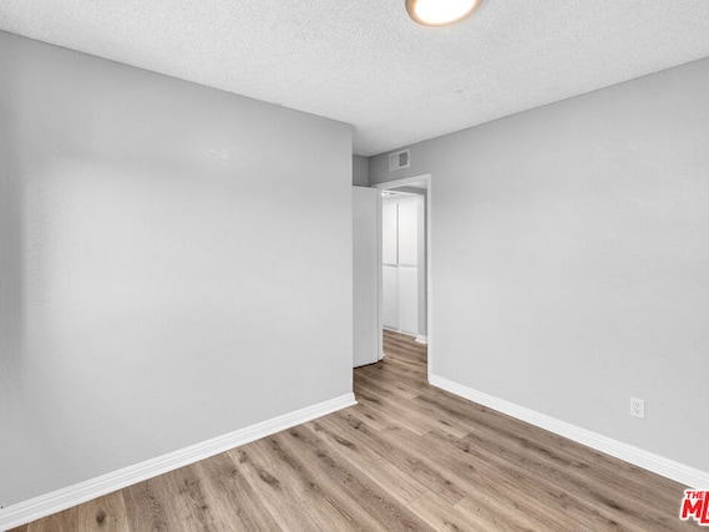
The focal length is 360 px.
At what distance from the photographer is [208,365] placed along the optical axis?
2.49 m

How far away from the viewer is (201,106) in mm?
2440

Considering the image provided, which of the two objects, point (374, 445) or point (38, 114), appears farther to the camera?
point (374, 445)

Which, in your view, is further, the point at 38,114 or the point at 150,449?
the point at 150,449

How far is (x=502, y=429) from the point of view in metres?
2.92

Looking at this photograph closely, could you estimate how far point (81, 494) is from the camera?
1.99 metres

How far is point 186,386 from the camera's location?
239 centimetres

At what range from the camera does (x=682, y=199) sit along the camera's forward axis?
232cm

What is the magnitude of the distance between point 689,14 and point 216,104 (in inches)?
107

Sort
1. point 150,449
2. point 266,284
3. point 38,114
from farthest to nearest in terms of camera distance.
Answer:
point 266,284 > point 150,449 > point 38,114

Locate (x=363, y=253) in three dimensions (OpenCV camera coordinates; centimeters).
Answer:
(10, -15, 431)

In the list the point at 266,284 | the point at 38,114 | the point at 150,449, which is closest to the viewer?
the point at 38,114

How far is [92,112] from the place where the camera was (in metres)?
2.05

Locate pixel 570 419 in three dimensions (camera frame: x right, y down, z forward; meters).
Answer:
(1.66, 1.19, 2.82)

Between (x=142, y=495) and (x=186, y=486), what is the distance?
0.24 meters

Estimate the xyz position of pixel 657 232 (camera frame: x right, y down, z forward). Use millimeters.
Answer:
(1975, -219, 2408)

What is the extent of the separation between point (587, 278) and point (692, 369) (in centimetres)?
79

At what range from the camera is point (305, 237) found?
301 cm

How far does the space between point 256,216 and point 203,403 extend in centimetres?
140

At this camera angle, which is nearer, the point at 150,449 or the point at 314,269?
the point at 150,449

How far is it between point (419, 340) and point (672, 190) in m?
3.68

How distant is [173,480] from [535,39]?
3358 mm

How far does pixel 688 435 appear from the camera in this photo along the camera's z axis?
2306 mm
